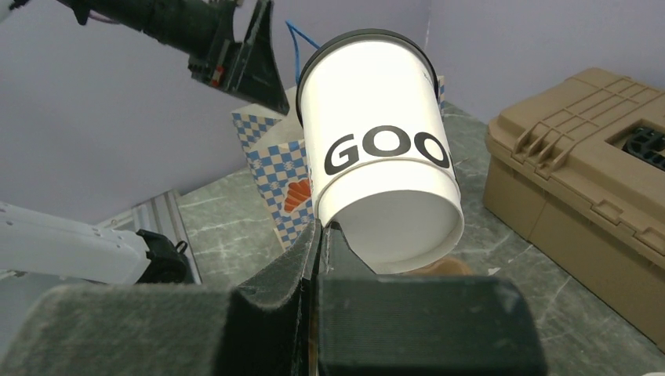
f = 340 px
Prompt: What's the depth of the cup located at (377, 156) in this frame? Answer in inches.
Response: 5.2 in

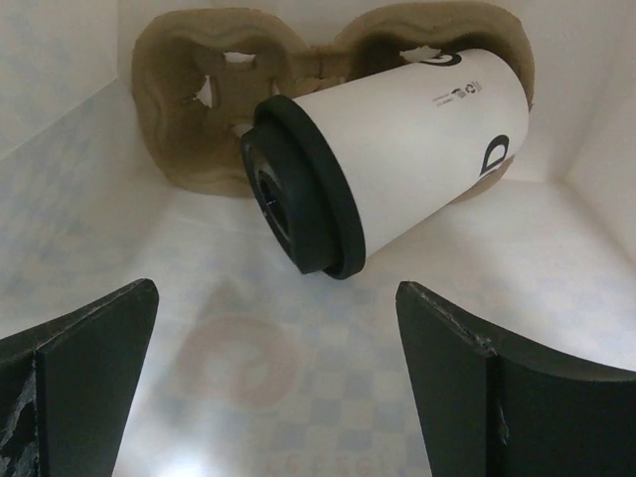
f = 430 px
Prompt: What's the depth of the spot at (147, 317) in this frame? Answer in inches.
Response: 5.5 in

